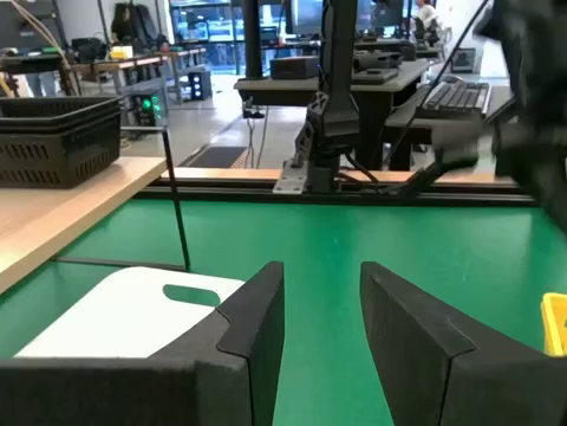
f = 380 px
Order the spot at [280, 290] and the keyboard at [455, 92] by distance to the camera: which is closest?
the spot at [280, 290]
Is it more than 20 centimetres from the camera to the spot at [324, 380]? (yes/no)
yes
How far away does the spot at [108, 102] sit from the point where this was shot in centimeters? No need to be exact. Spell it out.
thirty-seven centimetres
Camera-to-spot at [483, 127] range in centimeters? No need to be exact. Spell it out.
twenty-seven centimetres
